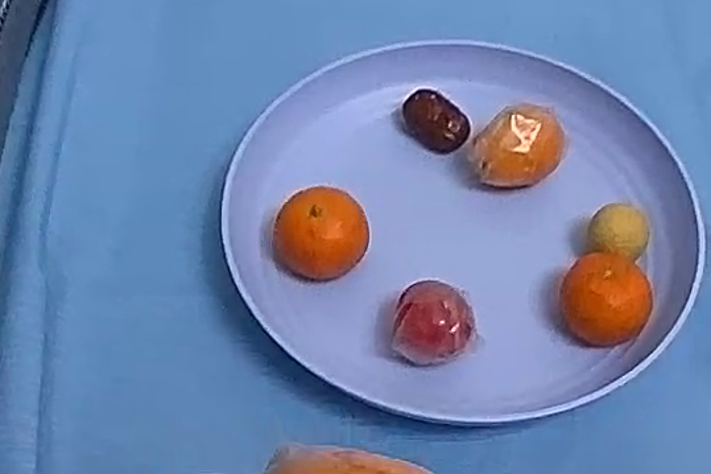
Prompt: Suppose the picture is drawn on a screen starting at its top row. Which shows up first, the dark brown date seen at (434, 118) or the yellow fruit seen at (618, 225)?
Response: The dark brown date

Prompt: If a cloth is pulled across the picture starting from the left edge, which gets covered first: the dark brown date or the yellow fruit seen at (618, 225)?
Response: The dark brown date

Prompt: Sorting by position in the frame with the lowest in the image listed first, which of the dark brown date or the yellow fruit seen at (618, 225) comes first?
Response: The yellow fruit

Prompt: If the camera swivels sideways, in which direction, left or right, does the yellow fruit seen at (618, 225) get centred before it is lost?
Response: Right

